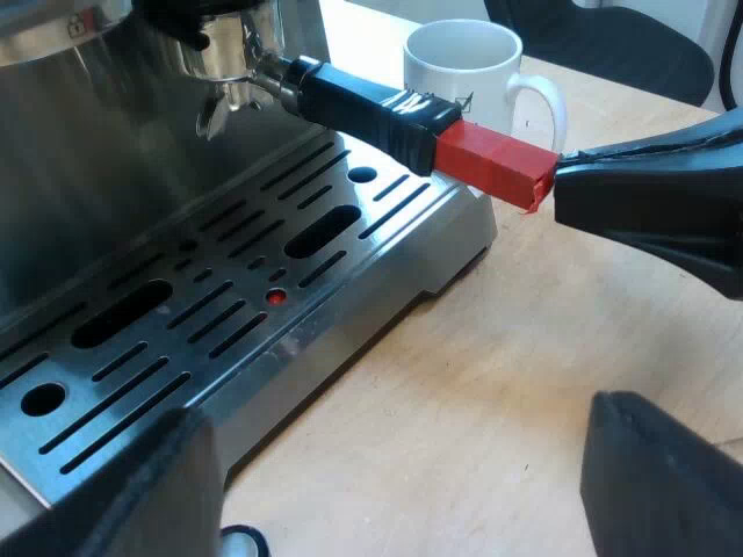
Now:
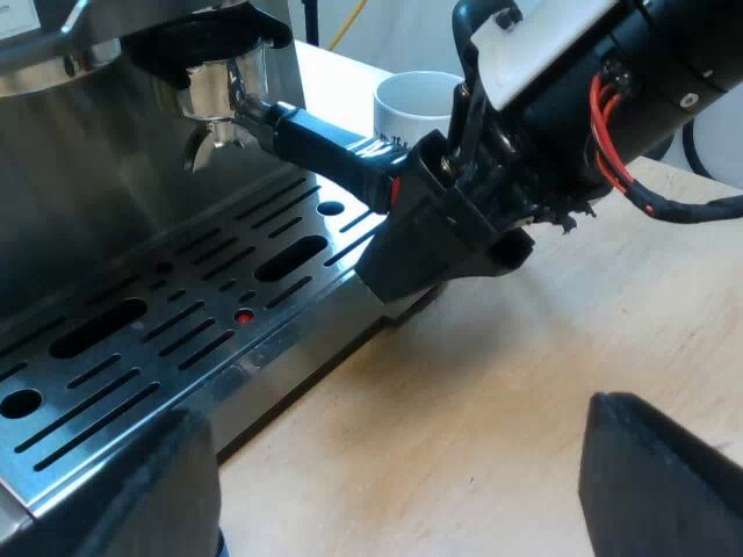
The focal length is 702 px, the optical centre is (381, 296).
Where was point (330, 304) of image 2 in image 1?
[367, 281]
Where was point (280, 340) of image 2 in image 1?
[316, 322]
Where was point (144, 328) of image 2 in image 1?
[171, 313]
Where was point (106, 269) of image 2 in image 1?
[126, 249]
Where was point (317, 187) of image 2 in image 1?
[346, 152]
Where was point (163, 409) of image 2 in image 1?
[197, 400]
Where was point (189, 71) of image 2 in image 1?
[202, 27]
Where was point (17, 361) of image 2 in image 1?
[38, 352]
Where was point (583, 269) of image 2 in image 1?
hidden
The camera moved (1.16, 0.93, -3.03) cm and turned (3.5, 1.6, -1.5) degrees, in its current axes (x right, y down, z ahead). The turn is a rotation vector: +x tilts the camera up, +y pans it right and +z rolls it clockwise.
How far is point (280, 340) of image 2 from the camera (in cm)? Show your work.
Same point in image 1: (316, 322)
Lens distortion: small
Without the rotation = (316, 322) rotated by (-3.5, -1.6, 1.5) degrees = (295, 363)
Disparity in y = 363 - 340 = 23 px
Pixels from centre = 363 - 296 = 67 px
Depth = (focal length · move down - pixels from centre · move ahead) / disparity = (702 · 0.93 - 67 · (-3.03)) / 23 = (652.86 - (-203.01)) / 23 = 855.87 / 23 = 37.2 cm
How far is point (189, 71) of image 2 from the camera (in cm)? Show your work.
Same point in image 1: (202, 27)
Lens distortion: small
Without the rotation = (202, 27) rotated by (-3.5, -1.6, 1.5) degrees = (192, 69)
Disparity in x = 192 - 189 = 3 px, too small to triangulate
Depth ≈ 33.2 cm
